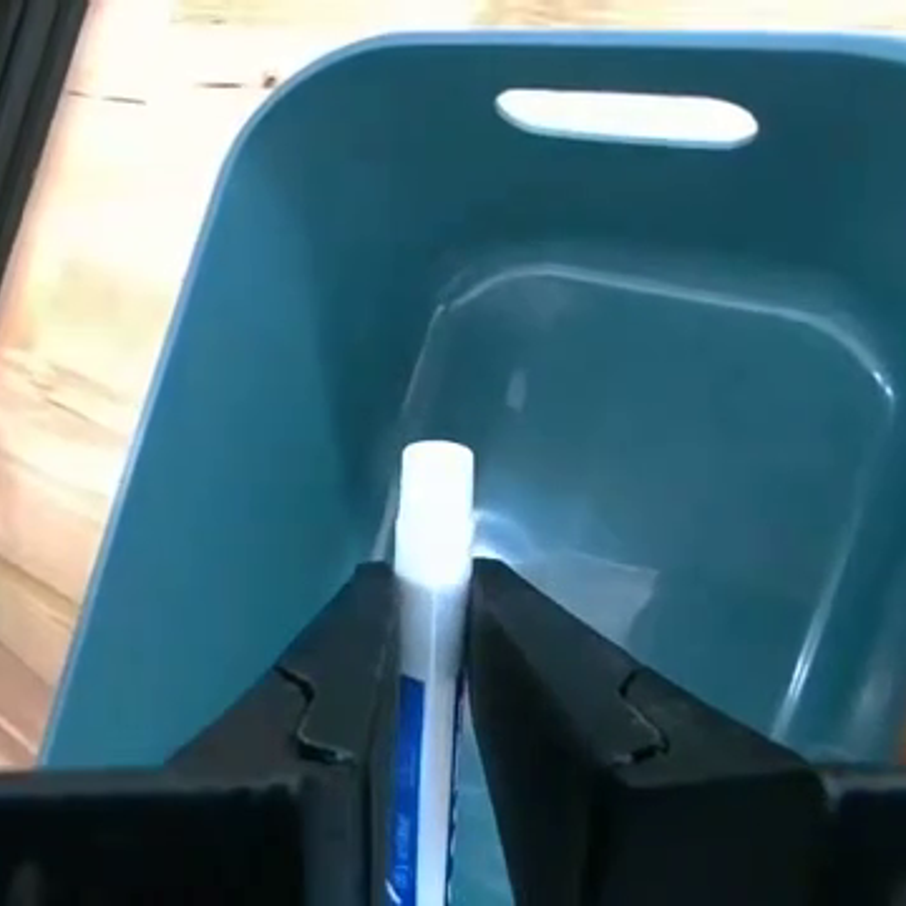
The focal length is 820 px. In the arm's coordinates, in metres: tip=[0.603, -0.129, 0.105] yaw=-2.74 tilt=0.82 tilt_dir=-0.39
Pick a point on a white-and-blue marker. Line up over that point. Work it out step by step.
White-and-blue marker: at (431, 544)
Spot straight below the gripper: (655, 603)
Offset right in the picture ≈ 0.007 m (measured parallel to the ground, though from here the point appears left of the landing spot)
Offset up in the picture ≈ 0.006 m
Picture right, in the arm's axes = (cos(yaw), sin(yaw)) = (cos(-2.74), sin(-2.74)) = (-0.920, -0.391)
Picture up, in the arm's axes = (-sin(yaw), cos(yaw)) = (0.391, -0.920)
Move = offset right · picture right + offset up · picture up = 0.007 · (-0.920, -0.391) + 0.006 · (0.391, -0.920) = (-0.004, -0.008) m
Target = tip + move = (0.603, -0.129) + (-0.004, -0.008) = (0.599, -0.137) m
Length of the move = √((-0.004)² + (-0.008)²) = 0.009 m
Lined up before moving (within 0.02 m)? 0.009 < 0.02, so yes
